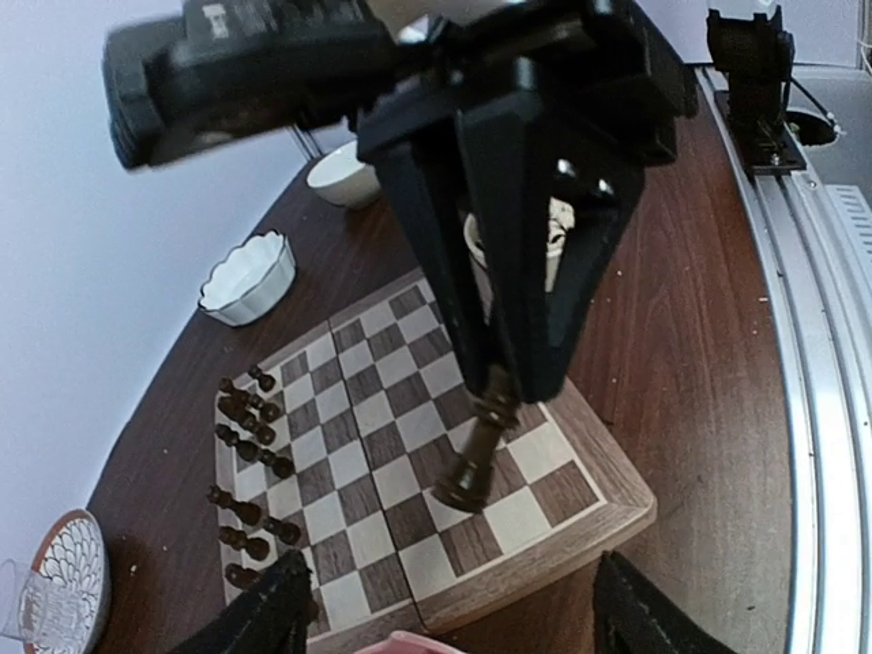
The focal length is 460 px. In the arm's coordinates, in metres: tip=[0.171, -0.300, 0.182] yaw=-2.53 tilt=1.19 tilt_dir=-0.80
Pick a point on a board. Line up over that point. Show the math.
Board: at (371, 395)
Where the gripper would land: (565, 634)
Gap right in the image ~ -0.121 m
Gap up in the image ~ 0.174 m
Image right, in the arm's axes = (cos(yaw), sin(yaw)) = (cos(-2.53), sin(-2.53)) = (-0.819, -0.574)
Image up, in the arm's axes = (-sin(yaw), cos(yaw)) = (0.574, -0.819)
Move = gap right * image right + gap up * image up = -0.121 * (-0.819, -0.574) + 0.174 * (0.574, -0.819) = (0.199, -0.073) m
Target = tip + move = (0.171, -0.300) + (0.199, -0.073) = (0.370, -0.373) m
Distance to move = sqrt(0.199**2 + (-0.073)**2) = 0.212 m
Lined up before the move (within 0.02 m)? 0.212 >= 0.02, so no
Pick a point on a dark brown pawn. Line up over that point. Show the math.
Dark brown pawn: at (232, 537)
Where the gripper would land: (565, 634)
Gap right in the image ~ -0.199 m
Gap up in the image ~ 0.054 m
Image right, in the arm's axes = (cos(yaw), sin(yaw)) = (cos(-2.53), sin(-2.53)) = (-0.819, -0.574)
Image up, in the arm's axes = (-sin(yaw), cos(yaw)) = (0.574, -0.819)
Move = gap right * image right + gap up * image up = -0.199 * (-0.819, -0.574) + 0.054 * (0.574, -0.819) = (0.194, 0.070) m
Target = tip + move = (0.171, -0.300) + (0.194, 0.070) = (0.365, -0.230) m
Distance to move = sqrt(0.194**2 + 0.070**2) = 0.206 m
Lined up before the move (within 0.02 m)? 0.206 >= 0.02, so no
